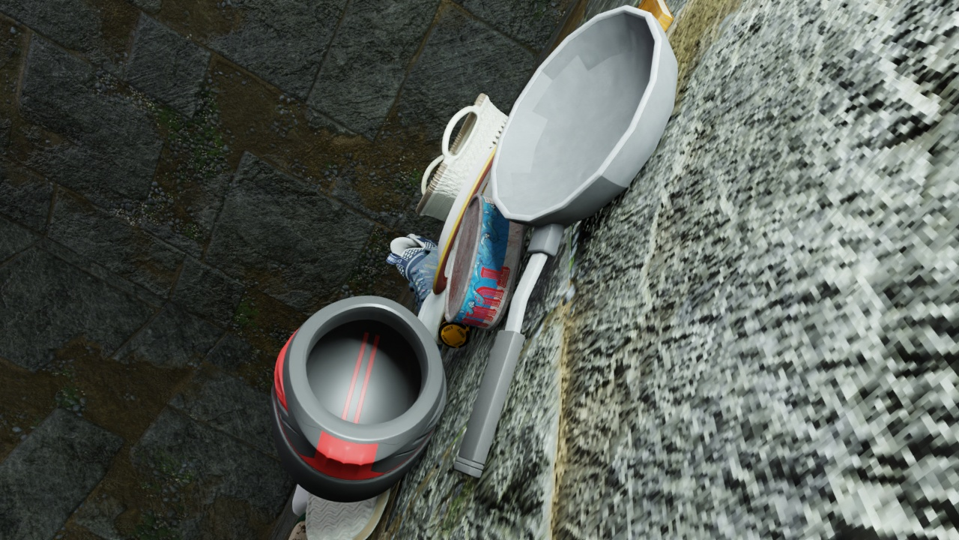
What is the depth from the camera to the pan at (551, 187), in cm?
49.9
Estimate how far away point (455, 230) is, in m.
0.82
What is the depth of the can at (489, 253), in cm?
68.0
